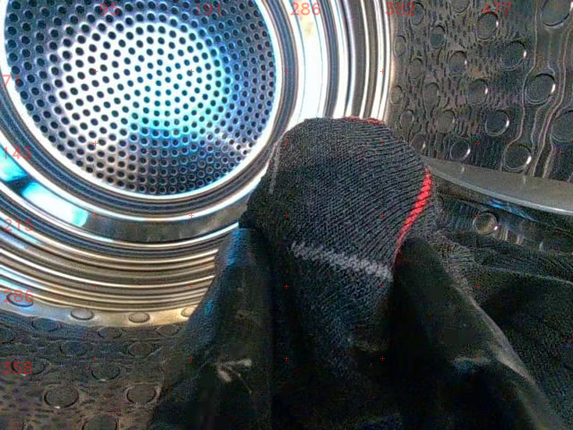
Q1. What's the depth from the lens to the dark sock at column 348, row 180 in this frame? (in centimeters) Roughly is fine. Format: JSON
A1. {"estimate_cm": 7}

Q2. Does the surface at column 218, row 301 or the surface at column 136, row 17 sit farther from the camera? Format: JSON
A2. {"estimate": "surface at column 136, row 17"}

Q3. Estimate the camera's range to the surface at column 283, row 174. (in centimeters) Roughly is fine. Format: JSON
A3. {"estimate_cm": 8}

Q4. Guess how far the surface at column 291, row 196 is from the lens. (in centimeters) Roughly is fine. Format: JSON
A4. {"estimate_cm": 7}

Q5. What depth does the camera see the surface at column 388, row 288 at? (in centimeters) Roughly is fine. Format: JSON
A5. {"estimate_cm": 7}

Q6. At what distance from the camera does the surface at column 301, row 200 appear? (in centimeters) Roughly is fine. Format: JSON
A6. {"estimate_cm": 7}

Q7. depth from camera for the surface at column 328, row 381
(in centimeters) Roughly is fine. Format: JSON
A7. {"estimate_cm": 7}

